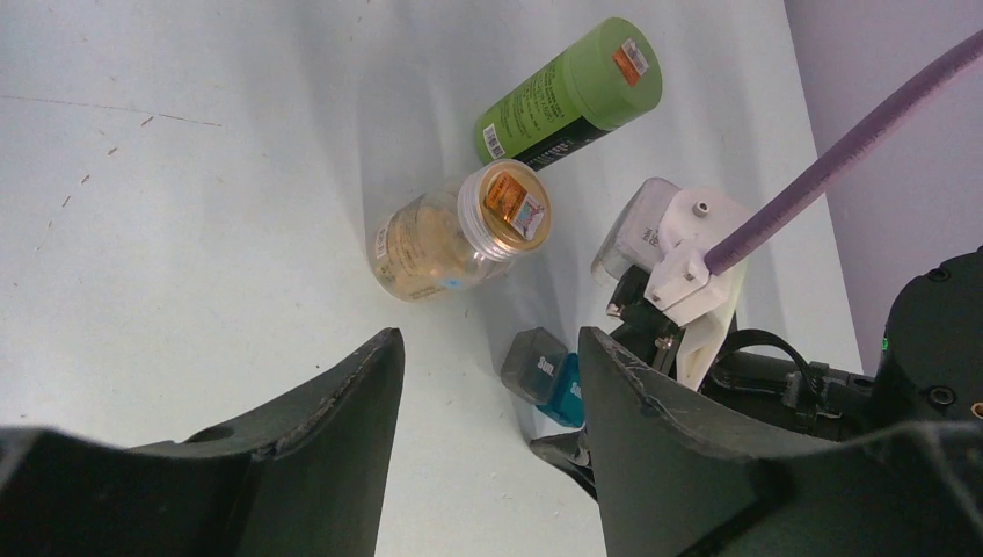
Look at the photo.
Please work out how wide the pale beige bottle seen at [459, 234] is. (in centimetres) 4.2cm
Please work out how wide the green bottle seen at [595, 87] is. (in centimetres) 4.6cm
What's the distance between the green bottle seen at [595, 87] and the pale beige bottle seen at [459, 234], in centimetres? 10.5cm
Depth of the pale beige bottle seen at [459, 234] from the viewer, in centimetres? 20.0cm
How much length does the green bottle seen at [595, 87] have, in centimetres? 11.2cm
